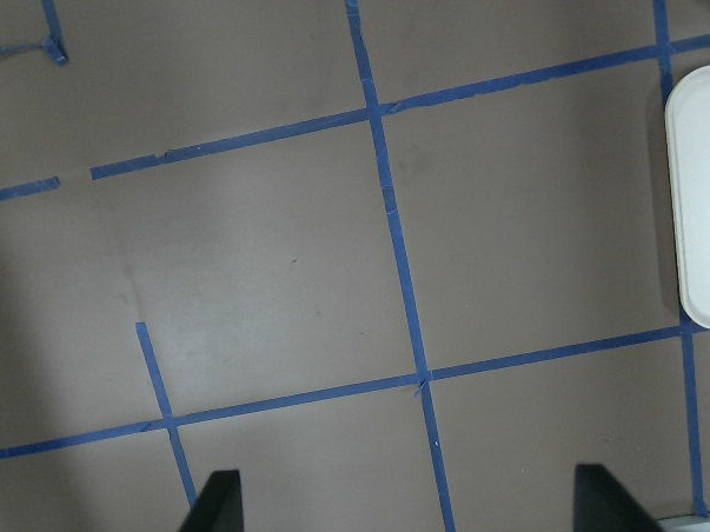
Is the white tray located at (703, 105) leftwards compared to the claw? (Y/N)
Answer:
N
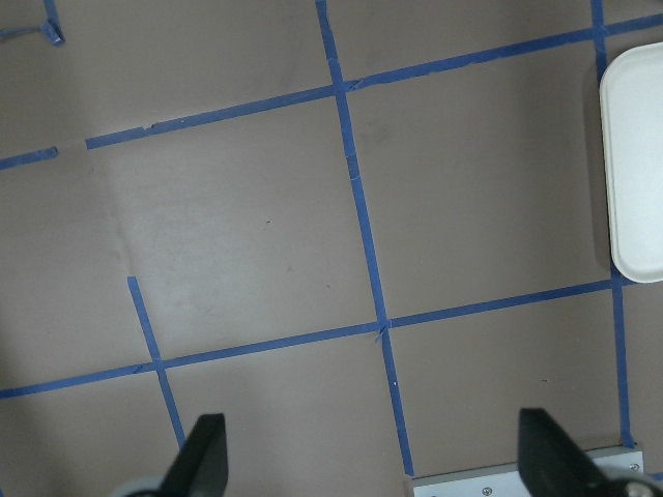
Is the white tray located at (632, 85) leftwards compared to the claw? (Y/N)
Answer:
N
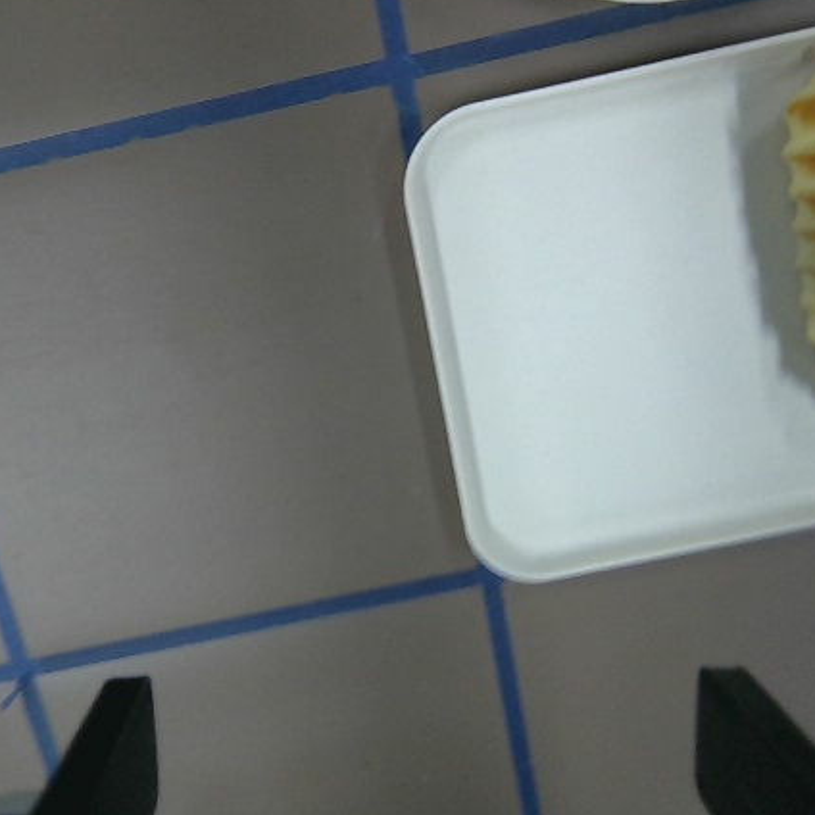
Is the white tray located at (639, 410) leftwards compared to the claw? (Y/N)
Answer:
N
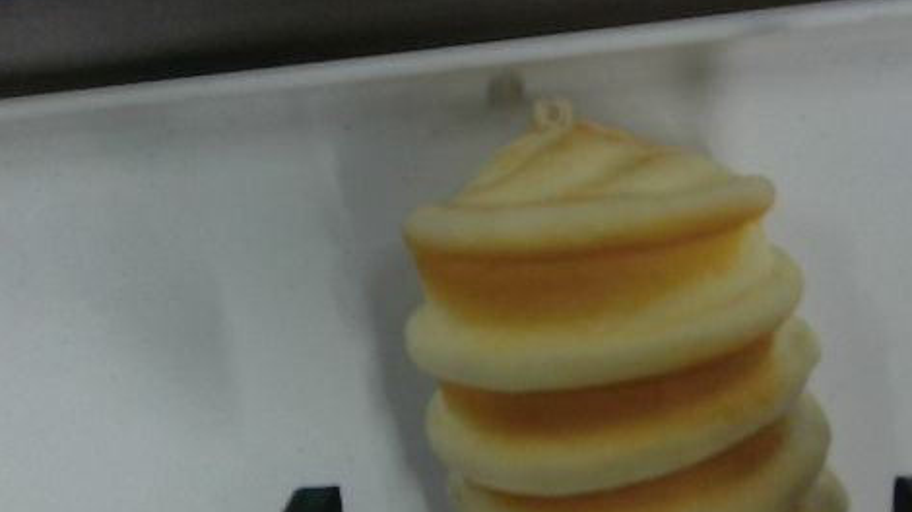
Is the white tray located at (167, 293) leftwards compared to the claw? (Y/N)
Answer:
Y
